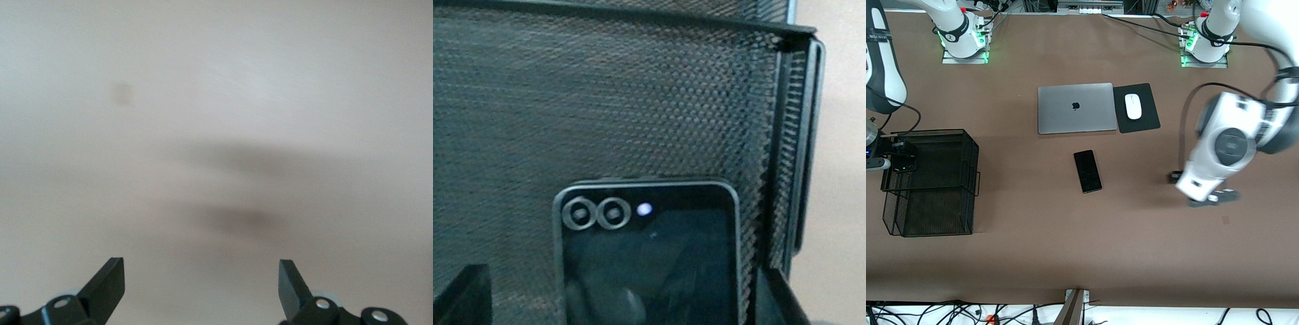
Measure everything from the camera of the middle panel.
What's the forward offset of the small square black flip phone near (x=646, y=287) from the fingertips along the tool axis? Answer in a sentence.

The axial distance from the jaws to the small square black flip phone near (x=646, y=287) is 11 millimeters.

